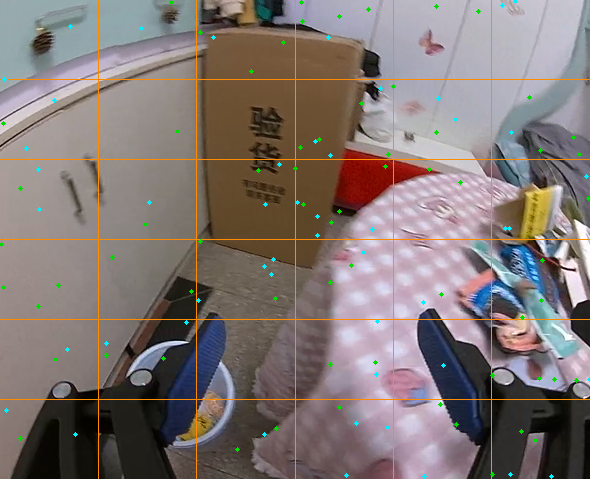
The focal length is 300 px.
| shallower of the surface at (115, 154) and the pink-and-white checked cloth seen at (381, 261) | The pink-and-white checked cloth seen at (381, 261). |
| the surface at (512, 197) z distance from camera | 37.3 cm. |
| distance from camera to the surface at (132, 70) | 53.5 cm. |
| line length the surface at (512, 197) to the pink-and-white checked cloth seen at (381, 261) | 29.9 cm. |
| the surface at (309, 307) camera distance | 30.9 cm. |
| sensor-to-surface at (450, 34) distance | 103.0 cm. |
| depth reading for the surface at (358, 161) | 123.3 cm. |
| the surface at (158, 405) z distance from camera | 6.6 cm. |
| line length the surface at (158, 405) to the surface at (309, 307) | 25.0 cm. |
